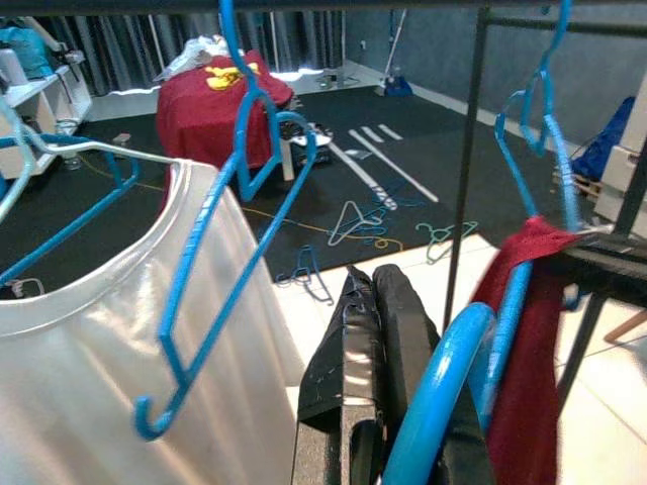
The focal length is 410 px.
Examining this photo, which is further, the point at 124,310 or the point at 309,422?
the point at 124,310

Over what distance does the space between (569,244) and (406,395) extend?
0.723 feet

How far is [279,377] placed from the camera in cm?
51.5

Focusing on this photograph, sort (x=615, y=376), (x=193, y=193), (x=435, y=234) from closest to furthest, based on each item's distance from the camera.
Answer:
(x=193, y=193)
(x=615, y=376)
(x=435, y=234)

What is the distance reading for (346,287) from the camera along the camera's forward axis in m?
0.10

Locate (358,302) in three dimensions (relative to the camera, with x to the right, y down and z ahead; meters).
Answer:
(0.007, 0.013, 0.086)

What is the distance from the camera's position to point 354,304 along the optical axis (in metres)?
0.09

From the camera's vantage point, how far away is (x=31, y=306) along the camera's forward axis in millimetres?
250

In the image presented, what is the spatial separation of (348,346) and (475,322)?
2.2 centimetres

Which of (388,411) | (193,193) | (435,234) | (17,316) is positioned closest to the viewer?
(388,411)

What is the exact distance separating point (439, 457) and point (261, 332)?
43.7 cm

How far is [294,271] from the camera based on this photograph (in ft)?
4.51

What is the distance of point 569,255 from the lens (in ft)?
0.78

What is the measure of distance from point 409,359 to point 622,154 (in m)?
1.82

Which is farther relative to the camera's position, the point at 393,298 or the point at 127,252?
the point at 127,252

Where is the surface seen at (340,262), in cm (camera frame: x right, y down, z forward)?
(4.6, 7.2, 140.6)

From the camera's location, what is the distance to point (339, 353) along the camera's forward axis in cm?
7.3

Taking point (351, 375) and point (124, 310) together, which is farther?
point (124, 310)

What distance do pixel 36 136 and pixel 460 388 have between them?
1.104 feet

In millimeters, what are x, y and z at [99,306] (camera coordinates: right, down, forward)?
(-159, 46, 285)

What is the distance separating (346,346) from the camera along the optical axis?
7.4cm

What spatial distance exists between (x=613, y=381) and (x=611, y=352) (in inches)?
3.75

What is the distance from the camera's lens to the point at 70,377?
269 millimetres
